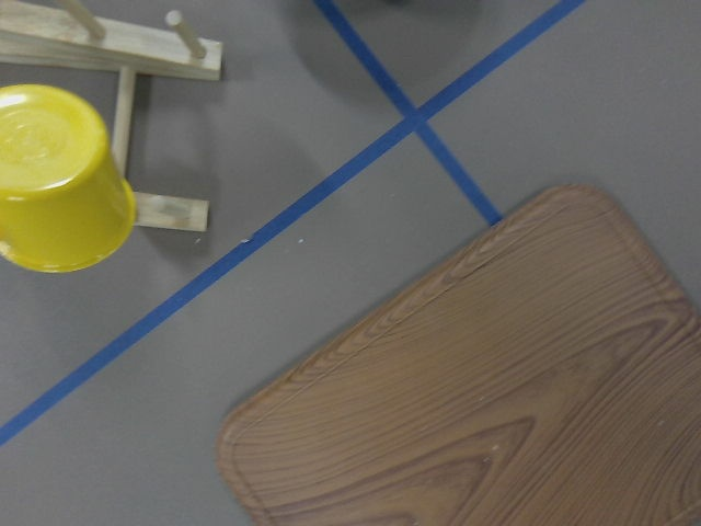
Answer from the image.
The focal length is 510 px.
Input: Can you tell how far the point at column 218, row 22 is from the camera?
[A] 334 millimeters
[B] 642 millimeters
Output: A
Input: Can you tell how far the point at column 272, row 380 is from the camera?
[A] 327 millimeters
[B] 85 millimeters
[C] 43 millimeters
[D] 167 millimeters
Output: A
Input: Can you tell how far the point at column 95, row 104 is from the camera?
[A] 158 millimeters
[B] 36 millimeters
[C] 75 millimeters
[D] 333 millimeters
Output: D
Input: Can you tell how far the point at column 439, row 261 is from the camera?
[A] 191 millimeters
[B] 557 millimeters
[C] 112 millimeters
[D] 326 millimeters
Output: D
